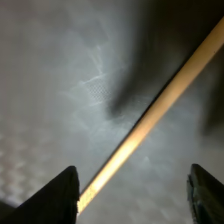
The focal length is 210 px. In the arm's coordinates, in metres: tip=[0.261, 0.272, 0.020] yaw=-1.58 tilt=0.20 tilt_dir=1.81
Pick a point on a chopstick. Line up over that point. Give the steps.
Chopstick: pixel (184, 78)
Spot straight below the gripper: (139, 145)
Error right in the picture ≈ 0.020 m
Error up in the picture ≈ 0.041 m
Picture right, in the arm's axes = (cos(yaw), sin(yaw)) = (cos(-1.58), sin(-1.58)) = (-0.009, -1.000)
Picture up, in the arm's axes = (-sin(yaw), cos(yaw)) = (1.000, -0.009)
Move = error right × picture right + error up × picture up = 0.020 × (-0.009, -1.000) + 0.041 × (1.000, -0.009) = (0.041, -0.020) m
Target = tip + move = (0.261, 0.272) + (0.041, -0.020) = (0.302, 0.252) m
Length of the move = √(0.041² + (-0.020)²) = 0.046 m
Already lined up (within 0.02 m)? 0.046 ≥ 0.02, so no
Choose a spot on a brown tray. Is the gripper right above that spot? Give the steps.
Brown tray: pixel (8, 87)
Spot straight below the gripper: (139, 145)
Error right in the picture ≈ -0.078 m
Error up in the picture ≈ 0.027 m
Picture right, in the arm's axes = (cos(yaw), sin(yaw)) = (cos(-1.58), sin(-1.58)) = (-0.009, -1.000)
Picture up, in the arm's axes = (-sin(yaw), cos(yaw)) = (1.000, -0.009)
Move = error right × picture right + error up × picture up = -0.078 × (-0.009, -1.000) + 0.027 × (1.000, -0.009) = (0.028, 0.078) m
Target = tip + move = (0.261, 0.272) + (0.028, 0.078) = (0.289, 0.350) m
Length of the move = √(0.028² + 0.078²) = 0.083 m
Lined up (within 0.02 m)? 0.083 ≥ 0.02, so no
